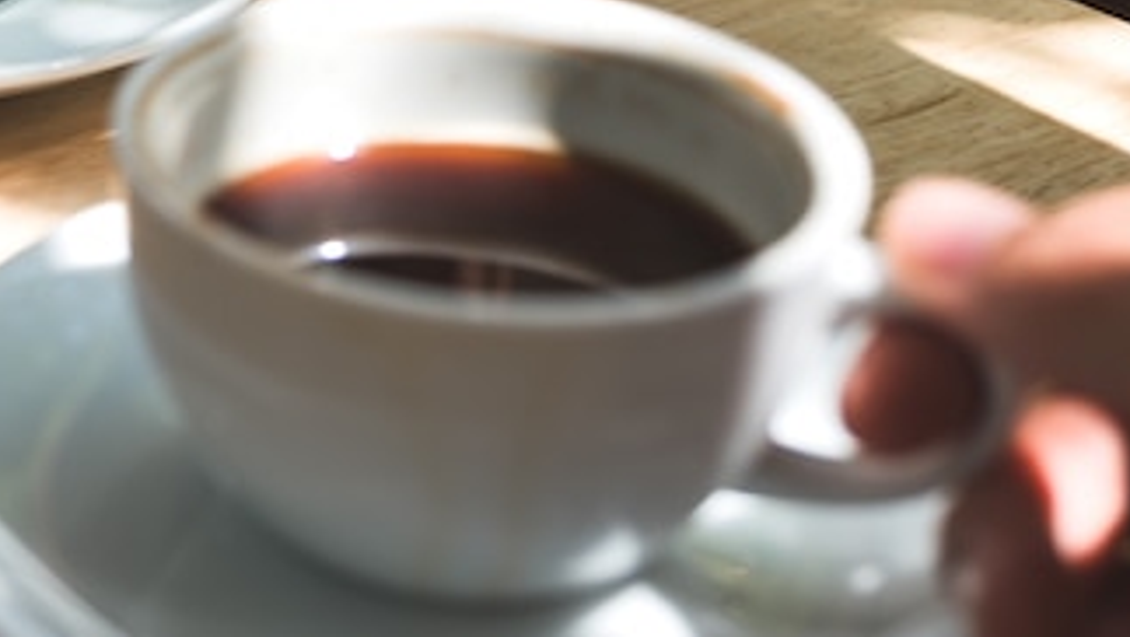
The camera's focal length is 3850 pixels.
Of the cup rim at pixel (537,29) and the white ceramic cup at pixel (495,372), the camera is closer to the white ceramic cup.
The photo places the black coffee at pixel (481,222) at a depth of 55.0 cm.
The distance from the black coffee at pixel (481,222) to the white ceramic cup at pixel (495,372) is 5.8 cm.
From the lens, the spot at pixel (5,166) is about 66.3 cm away.
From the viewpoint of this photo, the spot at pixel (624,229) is 54.6 cm away.
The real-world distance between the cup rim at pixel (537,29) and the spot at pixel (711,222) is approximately 4.3 cm.
